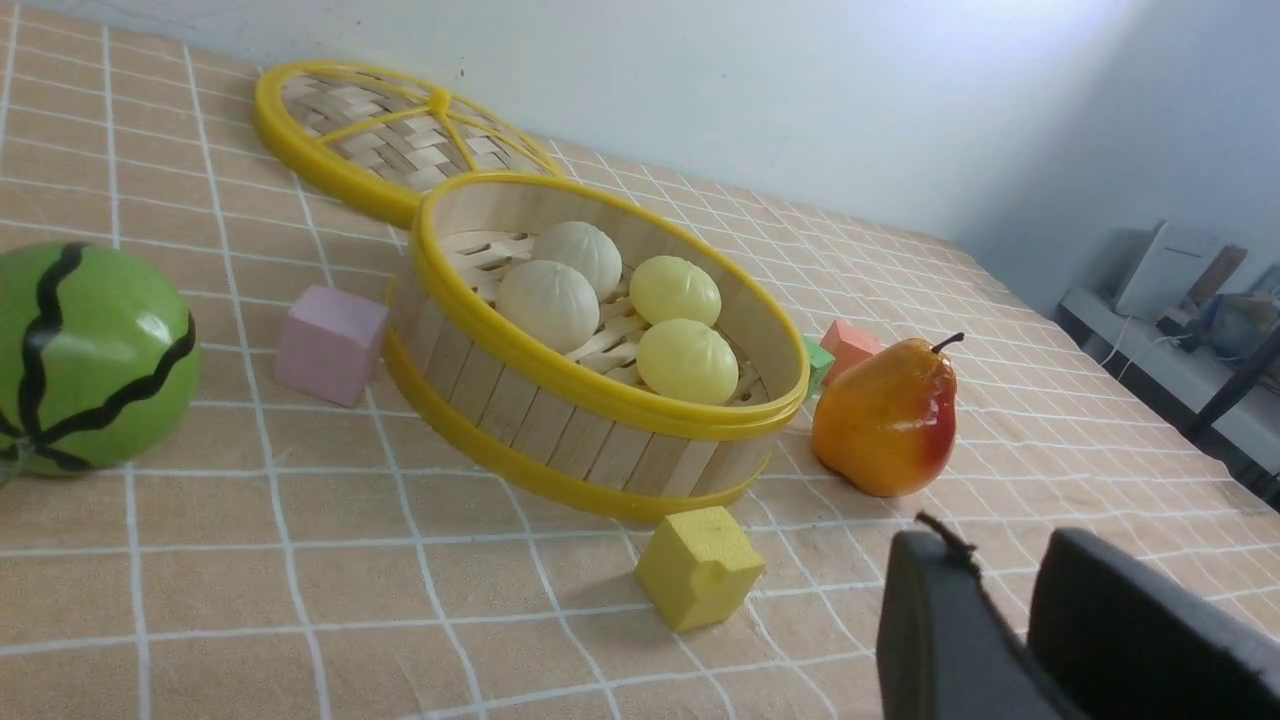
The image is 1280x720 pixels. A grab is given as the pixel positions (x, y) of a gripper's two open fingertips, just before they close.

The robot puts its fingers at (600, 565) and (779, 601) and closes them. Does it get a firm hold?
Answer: Yes

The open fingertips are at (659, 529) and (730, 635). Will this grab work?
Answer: Yes

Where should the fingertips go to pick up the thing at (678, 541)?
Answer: [[627, 570], [755, 596]]

